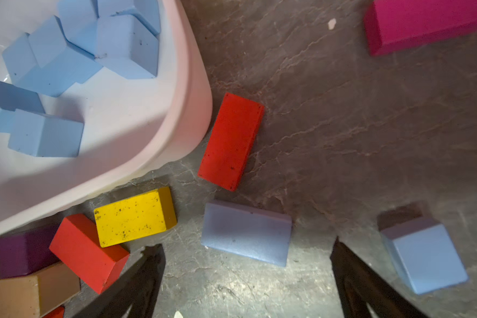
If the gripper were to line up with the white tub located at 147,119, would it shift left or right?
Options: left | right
left
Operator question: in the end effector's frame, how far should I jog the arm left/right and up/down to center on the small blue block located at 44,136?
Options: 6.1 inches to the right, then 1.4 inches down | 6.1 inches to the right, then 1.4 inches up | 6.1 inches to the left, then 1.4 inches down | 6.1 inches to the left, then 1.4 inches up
6.1 inches to the left, then 1.4 inches up
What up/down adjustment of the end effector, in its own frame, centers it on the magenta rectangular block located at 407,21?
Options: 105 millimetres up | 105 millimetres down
105 millimetres up
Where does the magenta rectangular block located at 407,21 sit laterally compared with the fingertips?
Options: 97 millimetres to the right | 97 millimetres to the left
97 millimetres to the right
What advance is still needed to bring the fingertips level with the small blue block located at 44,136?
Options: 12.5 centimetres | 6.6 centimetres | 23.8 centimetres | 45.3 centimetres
6.6 centimetres
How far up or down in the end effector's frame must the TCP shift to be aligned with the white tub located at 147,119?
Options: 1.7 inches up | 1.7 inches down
1.7 inches up
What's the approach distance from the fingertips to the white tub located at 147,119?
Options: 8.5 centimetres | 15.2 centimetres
8.5 centimetres
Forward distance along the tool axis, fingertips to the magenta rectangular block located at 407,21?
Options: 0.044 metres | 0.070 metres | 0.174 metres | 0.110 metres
0.070 metres
